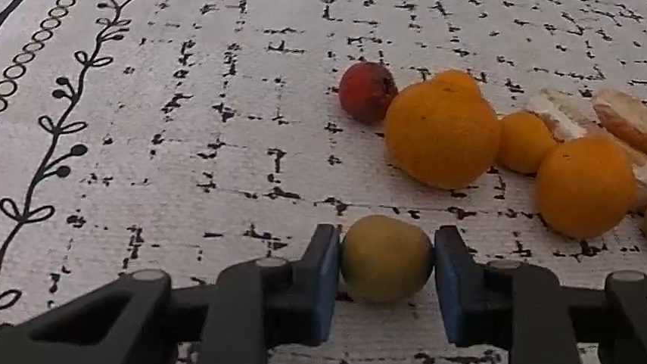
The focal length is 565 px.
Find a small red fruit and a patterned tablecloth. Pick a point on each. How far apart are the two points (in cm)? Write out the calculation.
Small red fruit: pixel (365, 91), depth ≈ 22.0 cm
Patterned tablecloth: pixel (244, 23), depth ≈ 26.6 cm
Gap across the image ≈ 7.0 cm
Depth gap = 26.6 - 22.0 = 4.6 cm
Distance = √(gap across the image² + depth gap²) = √(7.0² + 4.6²) = 8.4 cm
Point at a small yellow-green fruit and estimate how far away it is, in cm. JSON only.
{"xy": [385, 250], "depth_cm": 14.2}
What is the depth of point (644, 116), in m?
0.233
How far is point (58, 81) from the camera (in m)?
0.205
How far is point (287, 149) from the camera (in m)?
0.206
